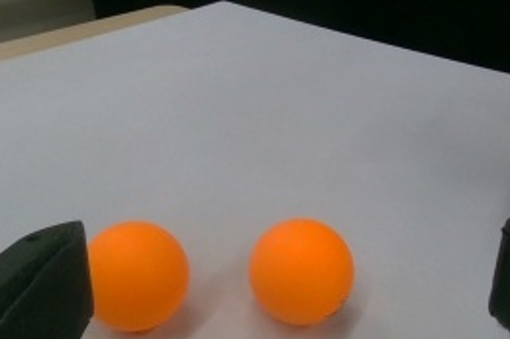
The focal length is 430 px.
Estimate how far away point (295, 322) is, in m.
0.155
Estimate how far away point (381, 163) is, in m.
0.265
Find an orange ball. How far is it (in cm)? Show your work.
Location: (301, 259)
Opposite edges: (301, 220), (301, 324)
Apparent size = 324 - 220 = 104 px
Physical size ~ 3.7 cm
Depth = focal length * physical size / apparent size = 430 * 3.7 / 104 = 15.3 cm
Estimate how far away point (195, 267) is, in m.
0.190
